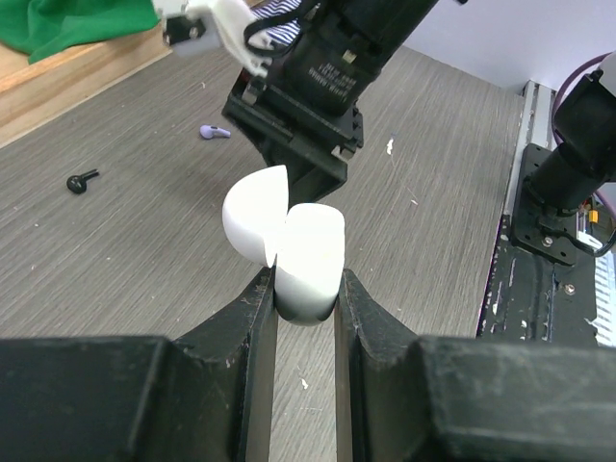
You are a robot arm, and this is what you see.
From where the picture was taken, the black earbud at (82, 179) is about 34.2 centimetres away.
In camera coordinates, the white case at (290, 232) has a depth of 11.5 centimetres.
Ranking the lilac earbud at (217, 131) and the surface at (211, 368) by depth, the farther comes out as the lilac earbud at (217, 131).
The surface at (354, 237) appears at a camera distance of 37.1 centimetres.
The distance from the surface at (354, 237) to the black earbud at (82, 179) is 26.0 centimetres.
In terms of distance to the camera, between the surface at (146, 116) and the surface at (0, 295) the larger belongs to the surface at (146, 116).
